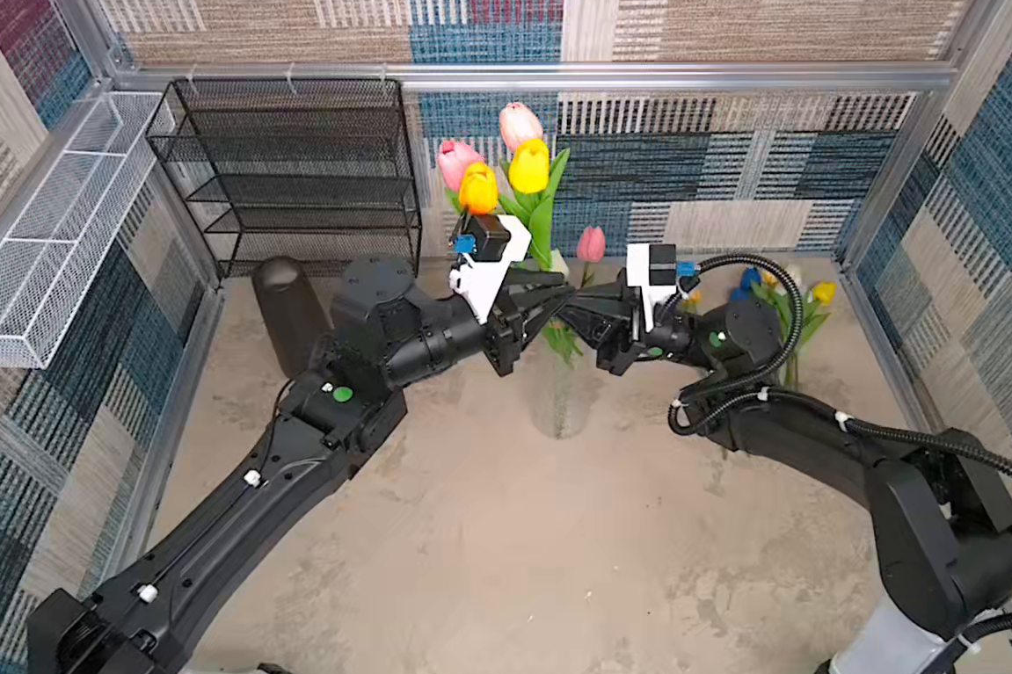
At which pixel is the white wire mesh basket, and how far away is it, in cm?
(12, 308), 71.3 cm
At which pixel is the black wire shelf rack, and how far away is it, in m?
(316, 174), 1.130 m
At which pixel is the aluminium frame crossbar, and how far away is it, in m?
(931, 76), 0.992 m
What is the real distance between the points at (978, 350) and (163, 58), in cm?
124.0
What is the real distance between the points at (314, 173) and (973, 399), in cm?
108.3
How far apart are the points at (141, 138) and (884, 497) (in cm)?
91.5
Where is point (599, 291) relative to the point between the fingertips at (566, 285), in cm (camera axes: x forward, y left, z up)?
3.8, -3.7, -0.4
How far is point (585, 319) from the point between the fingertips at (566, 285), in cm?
8.4
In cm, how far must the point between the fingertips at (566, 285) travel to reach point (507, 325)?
9.7
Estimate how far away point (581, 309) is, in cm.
68.9
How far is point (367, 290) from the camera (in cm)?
51.8
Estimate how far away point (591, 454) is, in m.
0.994
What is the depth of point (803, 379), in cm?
107.4
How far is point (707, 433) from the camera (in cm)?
69.8
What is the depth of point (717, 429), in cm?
69.5
